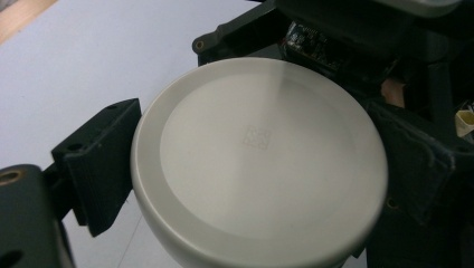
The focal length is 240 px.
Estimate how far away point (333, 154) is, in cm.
7.5
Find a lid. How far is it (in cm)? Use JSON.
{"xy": [258, 164], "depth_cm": 7.3}
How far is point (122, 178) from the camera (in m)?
0.076
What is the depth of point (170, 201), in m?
0.066
